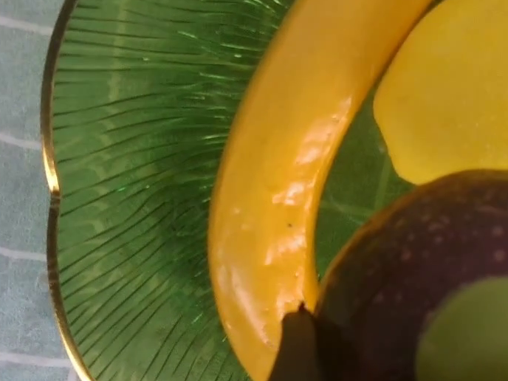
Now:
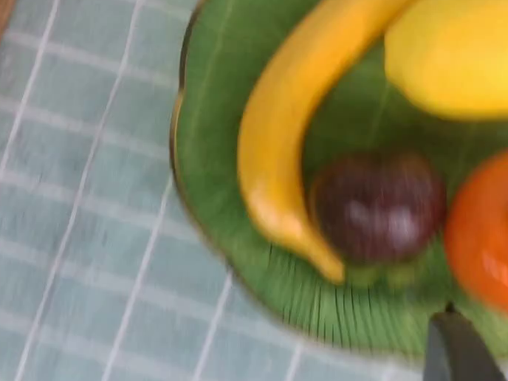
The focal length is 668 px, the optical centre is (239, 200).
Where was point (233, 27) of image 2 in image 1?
[125, 68]
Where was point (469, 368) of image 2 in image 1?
on the gripper
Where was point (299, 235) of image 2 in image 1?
out of view
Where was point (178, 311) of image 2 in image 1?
out of view
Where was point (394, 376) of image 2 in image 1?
out of view
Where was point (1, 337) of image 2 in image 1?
out of view
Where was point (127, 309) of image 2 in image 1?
out of view
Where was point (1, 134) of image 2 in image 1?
out of view
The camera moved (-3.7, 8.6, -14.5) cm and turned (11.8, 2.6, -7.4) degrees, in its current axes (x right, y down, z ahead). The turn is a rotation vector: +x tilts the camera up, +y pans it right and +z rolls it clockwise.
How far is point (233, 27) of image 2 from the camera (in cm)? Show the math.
In image 1: (125, 68)
Lens distortion: small
Corrected for the turn = (125, 68) rotated by (-11.8, -2.6, 7.4) degrees = (105, 191)
Shift in y = 191 - 27 = 164 px
Pixels from centre = 191 - 200 = -9 px
Depth = (focal length × move down - pixels from centre × move ahead) / shift = (668 × 8.6 - (-9) × (-14.5)) / 164 = (5744.8 - 130.5) / 164 = 5614.3 / 164 = 34.2 cm
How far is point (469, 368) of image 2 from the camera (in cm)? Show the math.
In image 1: it moves with the camera, so can't triangulate
Depth by eye ≈ 9.2 cm
